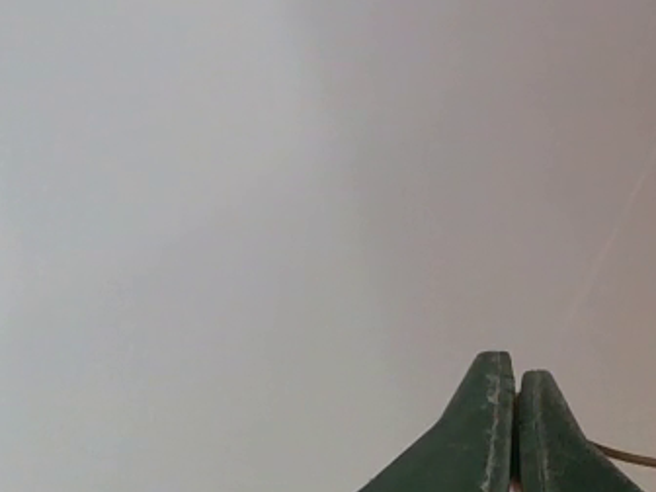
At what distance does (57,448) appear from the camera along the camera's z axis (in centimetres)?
50.3

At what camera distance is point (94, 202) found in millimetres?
492

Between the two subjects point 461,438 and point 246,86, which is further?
point 246,86

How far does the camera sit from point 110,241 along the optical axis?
0.495m

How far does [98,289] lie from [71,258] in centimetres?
2.2

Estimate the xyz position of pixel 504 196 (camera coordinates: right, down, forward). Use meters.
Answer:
(0.115, -0.032, 0.539)

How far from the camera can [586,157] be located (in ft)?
1.795

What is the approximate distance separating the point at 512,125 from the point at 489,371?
424 millimetres

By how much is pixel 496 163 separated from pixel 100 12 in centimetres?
23.9

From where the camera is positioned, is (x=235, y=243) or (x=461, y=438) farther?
(x=235, y=243)

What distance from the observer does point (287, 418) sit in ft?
1.731

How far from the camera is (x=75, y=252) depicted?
19.41 inches

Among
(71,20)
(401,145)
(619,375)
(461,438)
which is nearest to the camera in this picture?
(461,438)

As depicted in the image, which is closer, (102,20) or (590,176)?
(102,20)

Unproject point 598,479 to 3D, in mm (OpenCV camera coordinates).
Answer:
(29, 25, 87)

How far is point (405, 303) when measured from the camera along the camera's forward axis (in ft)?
1.752

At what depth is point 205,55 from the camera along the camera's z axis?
493 mm

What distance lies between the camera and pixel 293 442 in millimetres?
531

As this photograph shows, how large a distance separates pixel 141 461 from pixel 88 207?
147 millimetres

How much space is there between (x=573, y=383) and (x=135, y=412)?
28.0 centimetres

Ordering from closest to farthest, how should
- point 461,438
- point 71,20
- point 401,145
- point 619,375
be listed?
1. point 461,438
2. point 71,20
3. point 401,145
4. point 619,375

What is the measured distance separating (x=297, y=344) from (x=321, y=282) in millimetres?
40

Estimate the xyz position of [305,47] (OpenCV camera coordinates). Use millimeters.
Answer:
(-10, -113, 503)
